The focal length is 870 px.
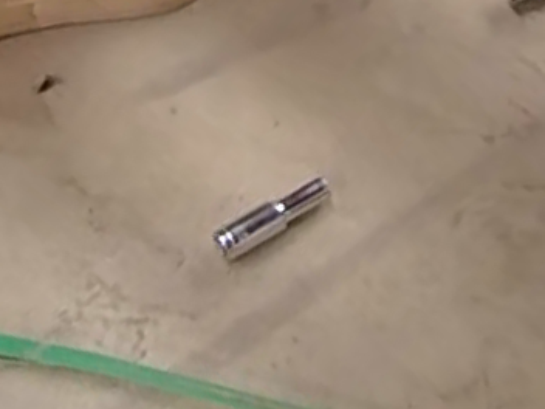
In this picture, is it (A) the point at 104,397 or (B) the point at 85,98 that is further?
(B) the point at 85,98

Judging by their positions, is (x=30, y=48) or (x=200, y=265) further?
(x=30, y=48)

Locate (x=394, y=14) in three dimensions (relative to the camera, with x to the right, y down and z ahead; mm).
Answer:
(86, -134, 619)

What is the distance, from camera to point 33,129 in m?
0.577

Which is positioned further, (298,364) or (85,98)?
(85,98)

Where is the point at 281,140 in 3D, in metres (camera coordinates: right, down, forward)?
(0.006, -0.043, 0.579)

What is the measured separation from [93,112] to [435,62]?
0.774 feet

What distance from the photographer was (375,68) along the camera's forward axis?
60.2cm

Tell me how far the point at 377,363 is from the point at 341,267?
0.206 feet

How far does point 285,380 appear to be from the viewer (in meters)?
0.517

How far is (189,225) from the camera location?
0.555 meters

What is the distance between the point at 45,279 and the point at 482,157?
0.959ft

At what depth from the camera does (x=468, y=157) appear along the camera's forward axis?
0.579m

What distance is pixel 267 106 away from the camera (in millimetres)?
591

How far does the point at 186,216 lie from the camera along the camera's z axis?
1.828ft

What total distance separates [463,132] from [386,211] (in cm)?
8.2

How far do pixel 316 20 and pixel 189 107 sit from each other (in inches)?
4.43

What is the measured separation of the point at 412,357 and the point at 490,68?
0.696ft

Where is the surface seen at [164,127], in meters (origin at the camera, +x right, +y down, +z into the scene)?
(-0.072, -0.051, 0.583)

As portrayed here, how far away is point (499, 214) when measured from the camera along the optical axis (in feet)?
1.845

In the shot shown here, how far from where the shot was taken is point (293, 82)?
1.962ft
